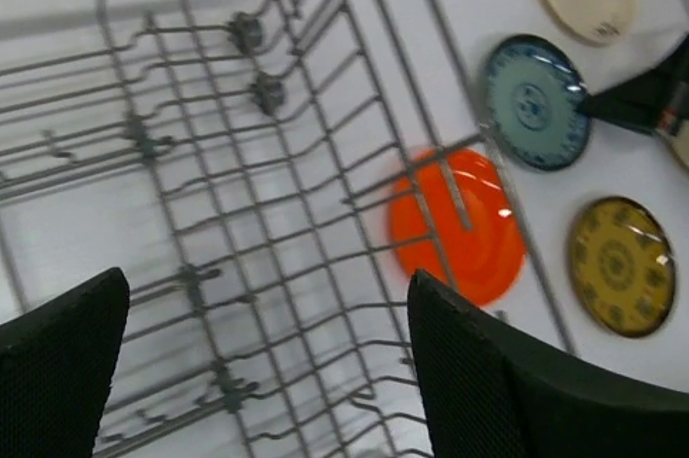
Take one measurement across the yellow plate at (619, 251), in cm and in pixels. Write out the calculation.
True size ≈ 14.7 cm
Opposite edges: (622, 198), (622, 334)
Size in the image = 334 − 198 = 136 px
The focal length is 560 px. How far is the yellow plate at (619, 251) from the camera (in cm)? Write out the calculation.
Distance = focal length × true size / size in the image = 560 × 14.7 / 136 = 60.5 cm
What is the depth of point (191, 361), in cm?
41.5
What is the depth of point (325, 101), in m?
0.502
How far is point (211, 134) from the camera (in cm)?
44.1
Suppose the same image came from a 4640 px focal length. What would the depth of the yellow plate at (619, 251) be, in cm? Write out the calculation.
Distance = focal length × true size / size in the image = 4640 × 14.7 / 136 = 501.5 cm
